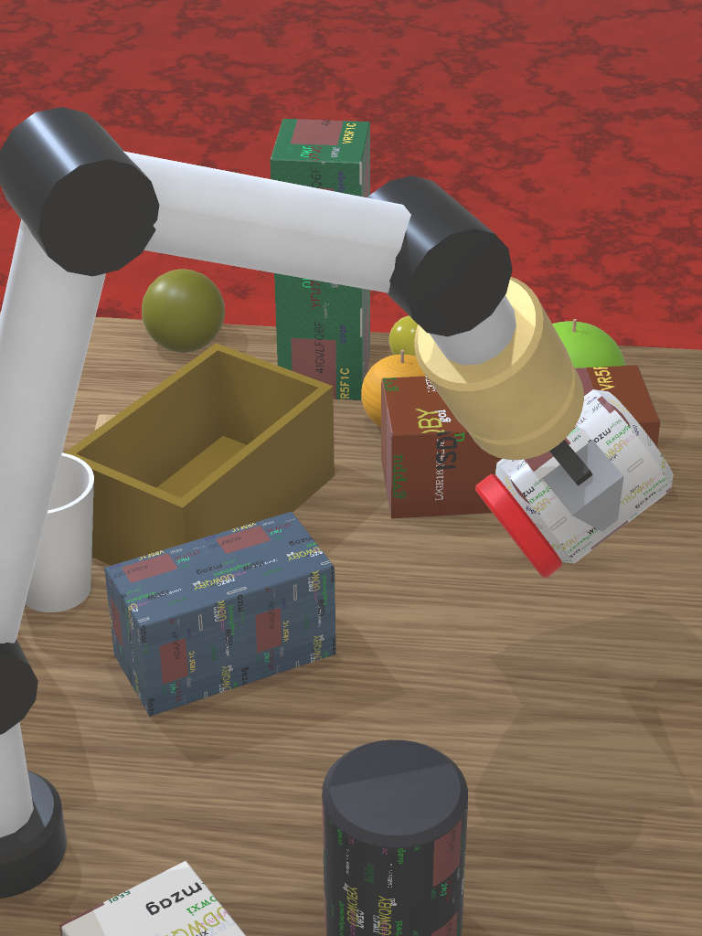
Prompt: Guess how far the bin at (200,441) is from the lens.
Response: 4.3 ft

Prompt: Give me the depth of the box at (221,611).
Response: 3.5 ft

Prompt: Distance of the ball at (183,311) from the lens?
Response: 4.5 ft

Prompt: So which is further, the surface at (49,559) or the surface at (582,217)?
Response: the surface at (582,217)

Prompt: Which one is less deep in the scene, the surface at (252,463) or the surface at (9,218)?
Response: the surface at (252,463)

